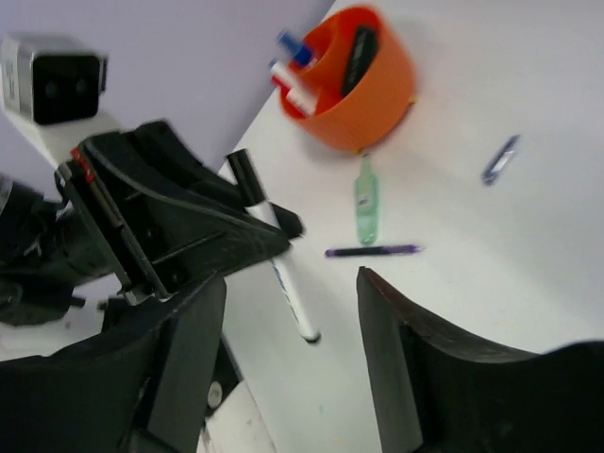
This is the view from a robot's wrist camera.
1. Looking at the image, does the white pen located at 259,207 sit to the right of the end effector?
no
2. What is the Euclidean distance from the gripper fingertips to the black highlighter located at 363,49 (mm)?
283 millimetres
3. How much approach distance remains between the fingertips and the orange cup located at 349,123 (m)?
0.262 metres
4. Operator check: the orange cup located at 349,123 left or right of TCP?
right
